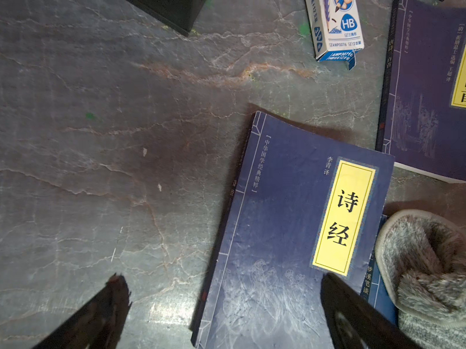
Compute the distance along the gripper's forward axis from the finger tips to the book seen at (x=280, y=242). Tell me briefly. Something like 6.9 cm.
how much do we shift the wrist sideways to center the fingers on the cloth seen at (x=437, y=272)
Reply in plain English. 21.4 cm right to line up with the cloth seen at (x=437, y=272).
Tell me the horizontal and vertical moves to align the end effector with the pencil box seen at (x=338, y=26). Answer in a sentence. Shift it 11.3 cm right and 12.2 cm up.
